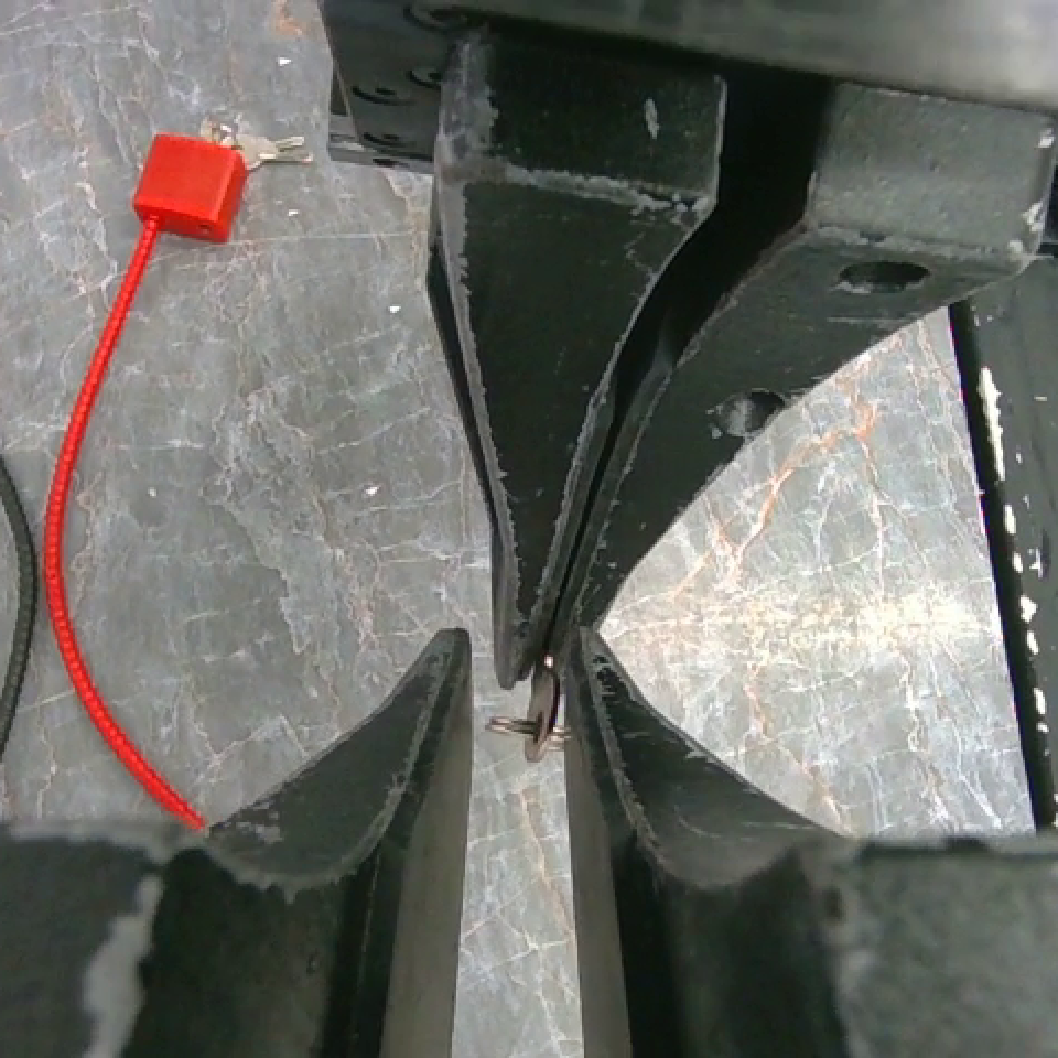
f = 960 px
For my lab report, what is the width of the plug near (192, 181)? 0.036 meters.
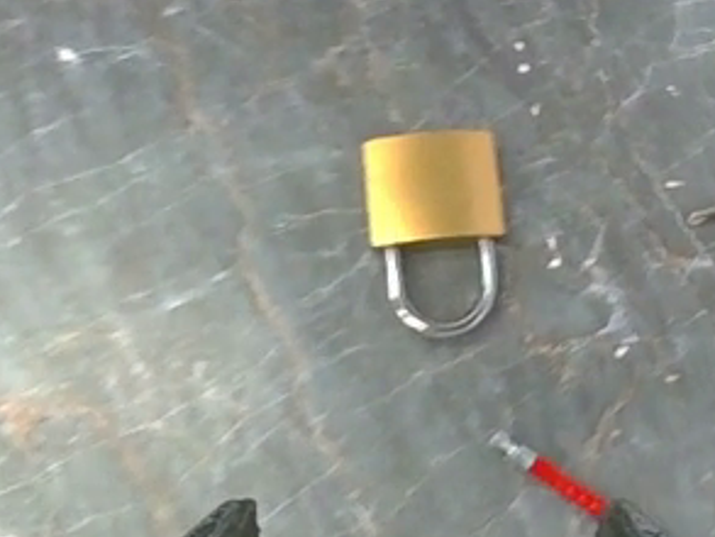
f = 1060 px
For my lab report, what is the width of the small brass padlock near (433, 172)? 0.036 meters.
